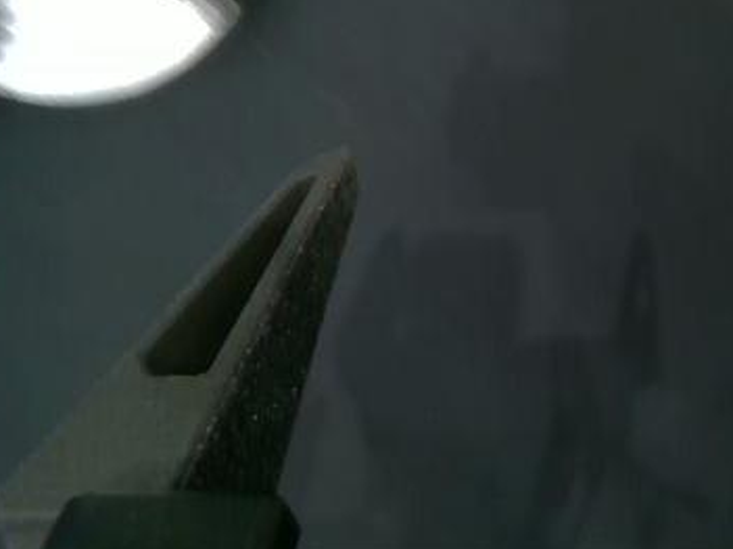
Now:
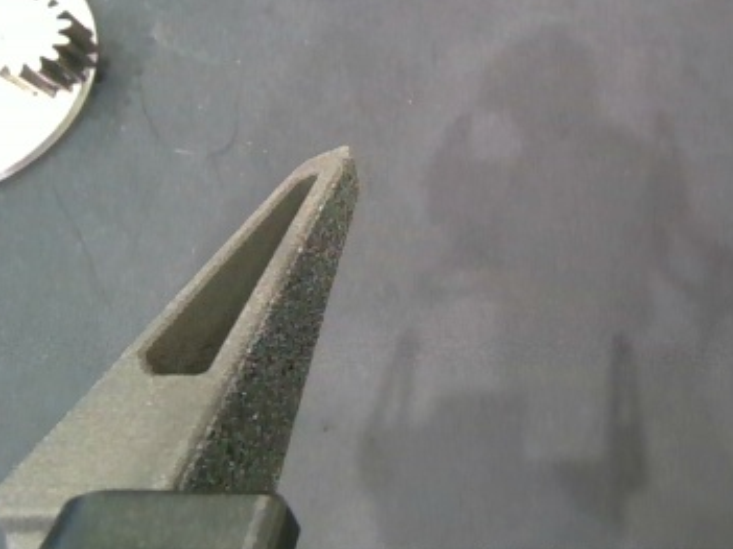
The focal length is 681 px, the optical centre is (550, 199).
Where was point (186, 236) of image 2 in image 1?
hidden
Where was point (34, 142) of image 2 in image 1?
[174, 57]
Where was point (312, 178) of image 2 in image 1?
on the gripper
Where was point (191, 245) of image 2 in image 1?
hidden
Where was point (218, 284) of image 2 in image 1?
on the gripper
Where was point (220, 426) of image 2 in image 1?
on the gripper
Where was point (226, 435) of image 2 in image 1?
on the gripper
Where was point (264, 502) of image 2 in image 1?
on the gripper
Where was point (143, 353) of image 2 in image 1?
on the gripper
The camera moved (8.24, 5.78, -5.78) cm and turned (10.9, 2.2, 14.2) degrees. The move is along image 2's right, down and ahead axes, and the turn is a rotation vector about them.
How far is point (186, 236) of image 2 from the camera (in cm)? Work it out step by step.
In image 1: hidden, so can't triangulate
Depth: about 31.5 cm
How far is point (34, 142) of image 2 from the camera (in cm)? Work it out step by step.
In image 1: (174, 57)
Lens distortion: small
With the camera's turn undone = (174, 57) rotated by (-10.9, -2.2, -14.2) degrees = (135, 286)
Shift in y = 286 - 142 = 144 px
Pixels from centre = 286 - 199 = 87 px
Depth = (focal length * move down - pixels from centre * move ahead) / shift = (681 * 5.78 - 87 * (-5.78)) / 144 = (3936.18 - (-502.86)) / 144 = 4439.04 / 144 = 30.8 cm
